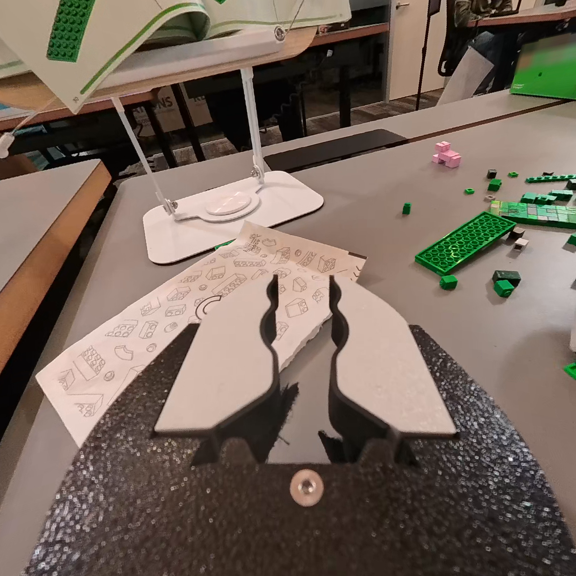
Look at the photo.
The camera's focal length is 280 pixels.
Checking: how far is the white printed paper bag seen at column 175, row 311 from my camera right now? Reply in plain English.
The distance from the camera to the white printed paper bag seen at column 175, row 311 is 23.3 cm.
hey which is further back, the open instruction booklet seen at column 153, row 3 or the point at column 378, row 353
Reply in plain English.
Of the open instruction booklet seen at column 153, row 3 and the point at column 378, row 353, the one with the larger depth is the open instruction booklet seen at column 153, row 3.
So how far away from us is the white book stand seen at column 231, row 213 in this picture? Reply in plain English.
The white book stand seen at column 231, row 213 is at a depth of 36.6 cm.
